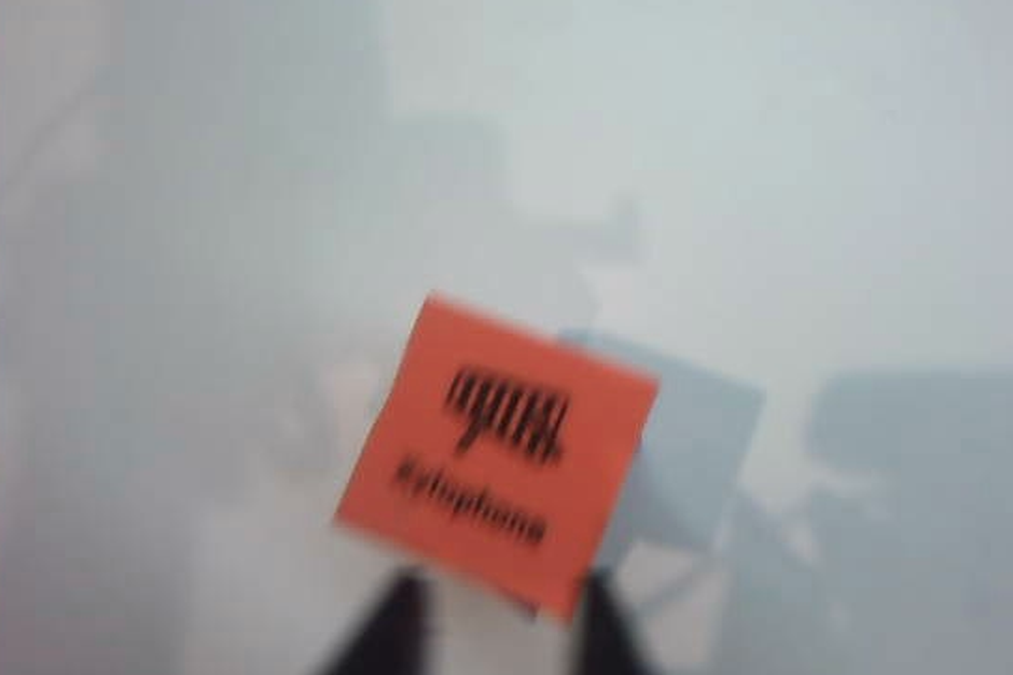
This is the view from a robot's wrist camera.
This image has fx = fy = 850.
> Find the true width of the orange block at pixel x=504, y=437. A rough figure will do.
about 2 in
